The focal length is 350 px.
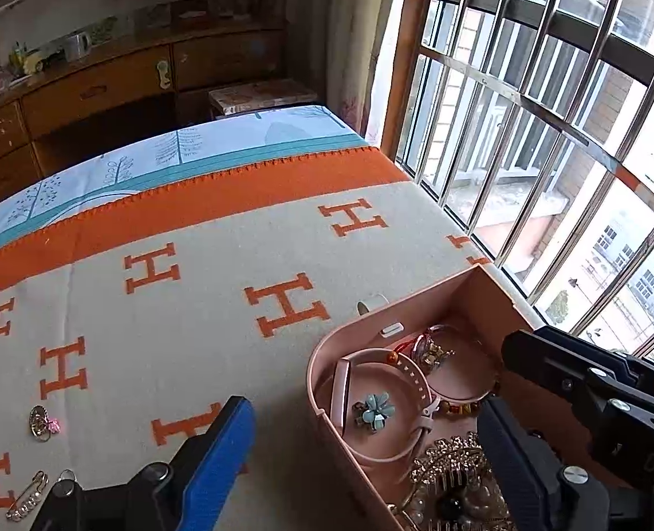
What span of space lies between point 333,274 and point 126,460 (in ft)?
0.62

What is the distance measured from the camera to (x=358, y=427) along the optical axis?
174 millimetres

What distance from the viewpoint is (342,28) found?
603 mm

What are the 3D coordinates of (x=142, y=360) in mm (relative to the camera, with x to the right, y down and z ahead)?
(-121, 57, 200)

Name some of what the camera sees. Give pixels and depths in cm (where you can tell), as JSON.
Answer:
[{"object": "pearl safety pin", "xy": [27, 496]}, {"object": "wooden dresser", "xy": [95, 89]}, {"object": "gold brooch", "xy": [43, 422]}, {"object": "gold comb", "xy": [456, 501], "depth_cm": 13.7}, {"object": "H-patterned blanket", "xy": [146, 324], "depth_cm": 21.9}, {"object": "blue flower clip", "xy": [375, 409], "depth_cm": 17.2}]

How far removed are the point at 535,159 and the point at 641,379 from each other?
1.964 ft

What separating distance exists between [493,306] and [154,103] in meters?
1.08

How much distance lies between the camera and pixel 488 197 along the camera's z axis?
0.71 metres

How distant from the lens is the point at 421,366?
0.20 meters

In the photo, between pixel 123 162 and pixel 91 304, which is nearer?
pixel 91 304

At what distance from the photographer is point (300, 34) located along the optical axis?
2.931 feet

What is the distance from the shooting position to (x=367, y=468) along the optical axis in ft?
0.51

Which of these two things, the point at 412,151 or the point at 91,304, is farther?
the point at 412,151

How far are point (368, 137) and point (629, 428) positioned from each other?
2.469 ft

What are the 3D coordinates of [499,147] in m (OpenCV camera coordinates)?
(0.340, -0.250, 0.628)

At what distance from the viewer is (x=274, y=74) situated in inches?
38.50

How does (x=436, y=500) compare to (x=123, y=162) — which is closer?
(x=436, y=500)

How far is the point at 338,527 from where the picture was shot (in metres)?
0.14
